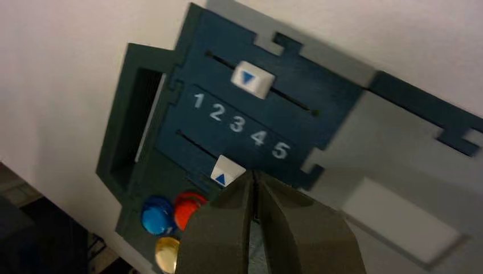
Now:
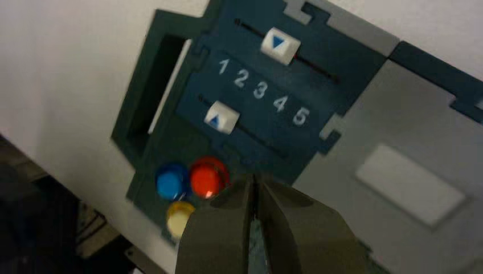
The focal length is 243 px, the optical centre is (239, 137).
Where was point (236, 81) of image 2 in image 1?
[212, 116]
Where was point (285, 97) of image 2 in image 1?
[263, 132]
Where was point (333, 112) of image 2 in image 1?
[313, 146]
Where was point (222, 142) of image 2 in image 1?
[204, 178]
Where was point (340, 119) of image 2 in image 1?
[322, 152]
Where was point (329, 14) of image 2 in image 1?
[301, 44]
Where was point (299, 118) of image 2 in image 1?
[279, 152]
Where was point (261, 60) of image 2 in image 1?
[235, 93]
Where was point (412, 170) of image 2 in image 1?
[401, 206]
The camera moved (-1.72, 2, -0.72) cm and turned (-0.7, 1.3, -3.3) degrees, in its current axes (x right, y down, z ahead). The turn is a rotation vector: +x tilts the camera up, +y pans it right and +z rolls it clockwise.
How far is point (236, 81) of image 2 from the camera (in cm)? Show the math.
Match in image 1: (212, 116)
Lens distortion: small
With the camera's turn undone = (212, 116) rotated by (0.7, -1.3, 3.3) degrees = (208, 111)
Disparity in y = 111 - 81 = 30 px
Pixels from centre = 111 - 137 = -26 px
Depth = (focal length * move down - pixels from centre * move ahead) / disparity = (243 * 2 - (-26) * (-0.72)) / 30 = (486 - 18.72) / 30 = 467.28 / 30 = 15.6 cm
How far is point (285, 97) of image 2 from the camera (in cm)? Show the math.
Match in image 1: (263, 132)
Lens distortion: small
With the camera's turn undone = (263, 132) rotated by (0.7, -1.3, 3.3) degrees = (258, 130)
Disparity in y = 130 - 97 = 33 px
Pixels from centre = 130 - 137 = -7 px
Depth = (focal length * move down - pixels from centre * move ahead) / disparity = (243 * 2 - (-7) * (-0.72)) / 33 = (486 - 5.04) / 33 = 480.96 / 33 = 14.6 cm
